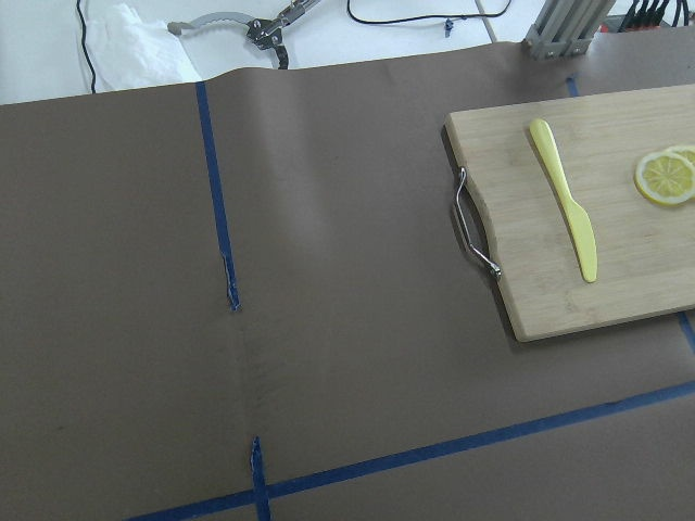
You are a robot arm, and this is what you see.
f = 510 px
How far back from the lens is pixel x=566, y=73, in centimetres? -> 57.1cm
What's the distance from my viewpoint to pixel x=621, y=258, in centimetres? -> 46.8cm
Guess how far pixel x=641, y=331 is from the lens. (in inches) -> 18.1in
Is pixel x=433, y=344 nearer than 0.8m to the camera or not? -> Yes
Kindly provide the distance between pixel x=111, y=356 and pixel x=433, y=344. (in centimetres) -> 27.0cm
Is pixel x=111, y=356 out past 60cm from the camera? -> No
